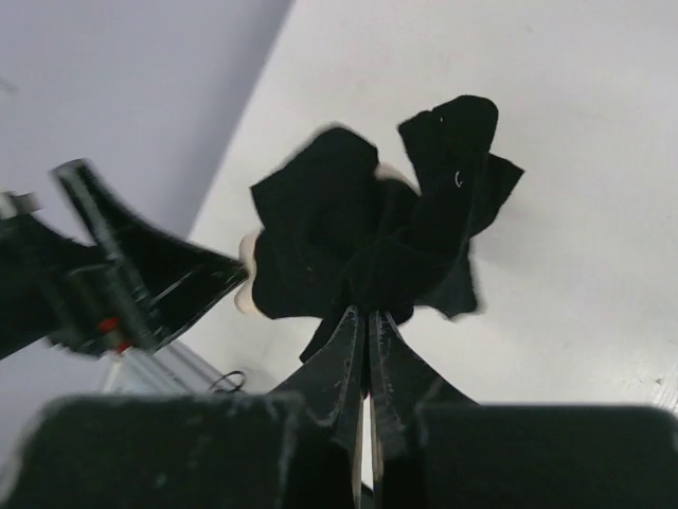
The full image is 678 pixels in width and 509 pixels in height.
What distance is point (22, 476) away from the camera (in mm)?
30

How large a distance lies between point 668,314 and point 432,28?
0.405 metres

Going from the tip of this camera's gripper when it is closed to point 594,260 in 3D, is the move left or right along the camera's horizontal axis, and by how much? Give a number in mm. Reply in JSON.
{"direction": "right", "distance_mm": 233}

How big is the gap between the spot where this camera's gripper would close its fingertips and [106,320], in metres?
0.159

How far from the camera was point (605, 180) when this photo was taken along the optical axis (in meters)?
0.414

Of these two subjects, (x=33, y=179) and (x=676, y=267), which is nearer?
(x=676, y=267)

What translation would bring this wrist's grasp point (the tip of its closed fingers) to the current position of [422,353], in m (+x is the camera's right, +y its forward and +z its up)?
(0.080, 0.329, -0.088)

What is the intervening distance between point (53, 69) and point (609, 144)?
0.604 m

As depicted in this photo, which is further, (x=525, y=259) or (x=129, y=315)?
(x=525, y=259)

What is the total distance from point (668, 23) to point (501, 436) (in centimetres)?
54.1

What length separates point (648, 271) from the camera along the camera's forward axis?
38.5 centimetres

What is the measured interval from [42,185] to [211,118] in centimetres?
23.3

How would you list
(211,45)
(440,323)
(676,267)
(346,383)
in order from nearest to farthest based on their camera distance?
(346,383) → (676,267) → (440,323) → (211,45)

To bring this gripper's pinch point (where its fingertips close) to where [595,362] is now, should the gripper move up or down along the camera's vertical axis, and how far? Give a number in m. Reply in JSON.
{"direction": "down", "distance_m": 0.082}

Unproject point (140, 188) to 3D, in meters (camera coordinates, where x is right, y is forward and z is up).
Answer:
(-0.280, 0.655, 0.094)

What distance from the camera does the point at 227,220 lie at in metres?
0.653

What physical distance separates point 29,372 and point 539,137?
74.1 cm

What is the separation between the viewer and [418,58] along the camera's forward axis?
0.539 meters

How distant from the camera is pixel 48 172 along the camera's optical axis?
0.571 meters

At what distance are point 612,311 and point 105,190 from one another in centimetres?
40.9

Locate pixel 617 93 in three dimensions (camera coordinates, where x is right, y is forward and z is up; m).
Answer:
(0.273, 0.422, 0.158)

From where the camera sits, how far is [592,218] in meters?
0.414

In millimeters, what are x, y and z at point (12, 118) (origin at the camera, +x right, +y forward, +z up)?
(-363, 524, 151)

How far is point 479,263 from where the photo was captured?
0.461 meters

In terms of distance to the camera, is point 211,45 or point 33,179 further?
point 211,45

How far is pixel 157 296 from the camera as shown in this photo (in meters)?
0.245

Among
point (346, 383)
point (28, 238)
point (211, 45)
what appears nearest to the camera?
point (346, 383)
